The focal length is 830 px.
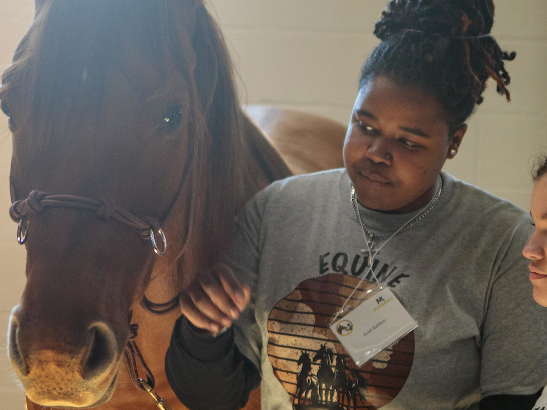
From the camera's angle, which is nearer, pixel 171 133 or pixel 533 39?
pixel 171 133

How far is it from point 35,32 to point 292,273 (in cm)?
49

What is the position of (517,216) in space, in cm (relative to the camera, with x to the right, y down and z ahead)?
(36, 2, 119)

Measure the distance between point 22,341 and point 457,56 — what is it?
2.27ft

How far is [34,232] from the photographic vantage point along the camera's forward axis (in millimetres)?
1116

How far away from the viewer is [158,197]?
3.95 feet

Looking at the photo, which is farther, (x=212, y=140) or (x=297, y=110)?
(x=297, y=110)

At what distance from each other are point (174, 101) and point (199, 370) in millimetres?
388

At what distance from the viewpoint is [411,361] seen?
1.15m

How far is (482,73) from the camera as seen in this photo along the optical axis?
4.00 feet

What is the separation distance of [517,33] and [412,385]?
179cm

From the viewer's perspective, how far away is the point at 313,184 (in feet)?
4.31

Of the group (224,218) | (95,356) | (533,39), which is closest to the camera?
(95,356)

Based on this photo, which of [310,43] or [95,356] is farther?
[310,43]

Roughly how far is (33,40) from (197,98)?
0.76ft

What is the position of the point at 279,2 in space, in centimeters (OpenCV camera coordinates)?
(3, -64, 270)

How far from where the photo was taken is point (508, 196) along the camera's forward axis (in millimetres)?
2657

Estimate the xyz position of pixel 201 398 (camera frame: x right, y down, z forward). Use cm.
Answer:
(-10, 29, 124)

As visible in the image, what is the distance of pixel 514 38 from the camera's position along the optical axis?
262cm

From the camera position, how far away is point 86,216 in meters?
1.11

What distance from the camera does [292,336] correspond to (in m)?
1.21

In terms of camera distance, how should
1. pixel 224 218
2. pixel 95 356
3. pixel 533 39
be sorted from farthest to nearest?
pixel 533 39 > pixel 224 218 > pixel 95 356

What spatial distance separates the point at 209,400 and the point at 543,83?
1.82 meters
